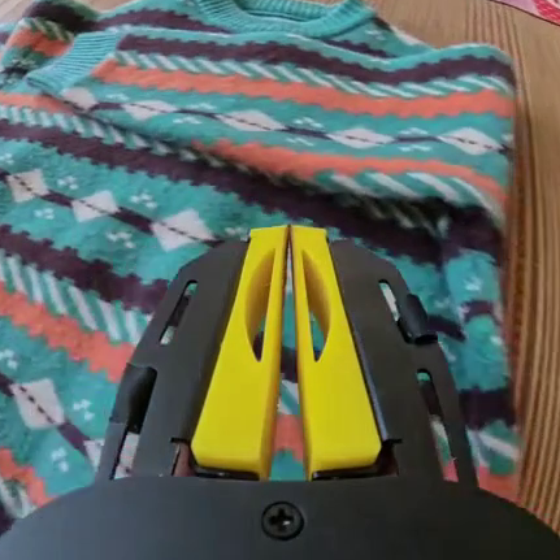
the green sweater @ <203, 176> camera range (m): 0.252
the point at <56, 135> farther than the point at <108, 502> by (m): 0.228
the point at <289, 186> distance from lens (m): 0.250
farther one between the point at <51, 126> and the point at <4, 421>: point at <51, 126>
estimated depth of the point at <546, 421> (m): 0.203
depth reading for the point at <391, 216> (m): 0.245
